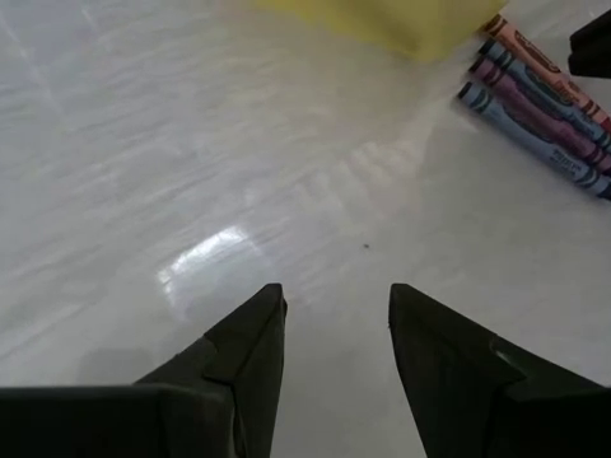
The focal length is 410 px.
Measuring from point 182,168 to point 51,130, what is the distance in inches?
1.97

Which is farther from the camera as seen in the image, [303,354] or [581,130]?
[581,130]

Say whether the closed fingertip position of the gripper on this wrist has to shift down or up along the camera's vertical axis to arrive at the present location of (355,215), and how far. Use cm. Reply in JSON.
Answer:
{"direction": "up", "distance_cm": 2.6}

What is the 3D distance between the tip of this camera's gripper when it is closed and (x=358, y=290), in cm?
5.4

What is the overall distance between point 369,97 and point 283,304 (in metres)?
0.12

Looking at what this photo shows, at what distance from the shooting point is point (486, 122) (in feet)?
0.64

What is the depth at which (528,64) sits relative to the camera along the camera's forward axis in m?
0.20

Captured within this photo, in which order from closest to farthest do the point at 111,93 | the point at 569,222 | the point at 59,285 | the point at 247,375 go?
the point at 247,375, the point at 59,285, the point at 111,93, the point at 569,222

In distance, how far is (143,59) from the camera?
16.7 centimetres

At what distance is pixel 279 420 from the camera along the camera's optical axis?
0.14 m

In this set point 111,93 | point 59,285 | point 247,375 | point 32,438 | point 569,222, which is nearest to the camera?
point 32,438

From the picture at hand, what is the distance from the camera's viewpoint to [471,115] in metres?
0.20

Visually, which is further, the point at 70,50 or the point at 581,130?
the point at 581,130

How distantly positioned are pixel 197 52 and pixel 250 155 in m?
0.05

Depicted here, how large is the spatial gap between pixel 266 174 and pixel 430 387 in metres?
0.11

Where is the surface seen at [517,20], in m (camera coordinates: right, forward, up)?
(0.111, 0.216, 0.109)

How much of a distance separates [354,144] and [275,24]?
0.214 feet

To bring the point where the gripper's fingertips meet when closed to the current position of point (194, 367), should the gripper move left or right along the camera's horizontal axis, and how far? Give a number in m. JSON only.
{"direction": "left", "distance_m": 0.026}

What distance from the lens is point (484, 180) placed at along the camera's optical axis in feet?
0.61

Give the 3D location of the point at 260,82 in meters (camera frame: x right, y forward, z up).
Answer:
(-0.019, 0.176, 0.063)

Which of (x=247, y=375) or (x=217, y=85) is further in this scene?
(x=217, y=85)

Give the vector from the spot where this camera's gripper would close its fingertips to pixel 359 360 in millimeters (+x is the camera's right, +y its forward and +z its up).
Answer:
(12, 46, -30)

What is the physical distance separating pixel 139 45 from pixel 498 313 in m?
0.19

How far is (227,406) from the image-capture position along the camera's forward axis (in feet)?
0.18

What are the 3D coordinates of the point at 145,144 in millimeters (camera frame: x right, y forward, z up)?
(-62, 159, 33)

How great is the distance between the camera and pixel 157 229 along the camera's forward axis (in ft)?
0.50

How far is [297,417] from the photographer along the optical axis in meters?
0.15
